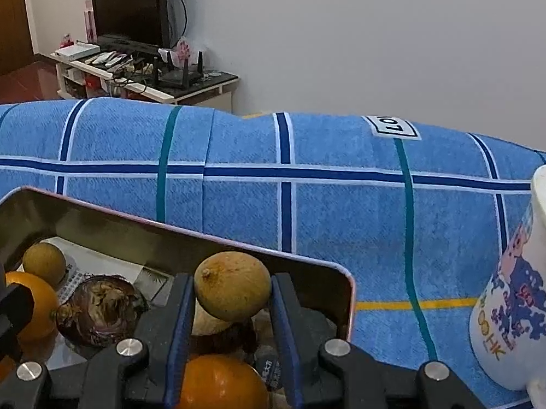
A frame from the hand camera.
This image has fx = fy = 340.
Q1. Which side of the small tan fruit at (234, 285), right or left from the camera's view, can a gripper come in from sideways with no risk of bumping the dark bulb?
A1. right

Q2. Swinging the camera right or left: which one points it more away from the dark bulb?
A2. right

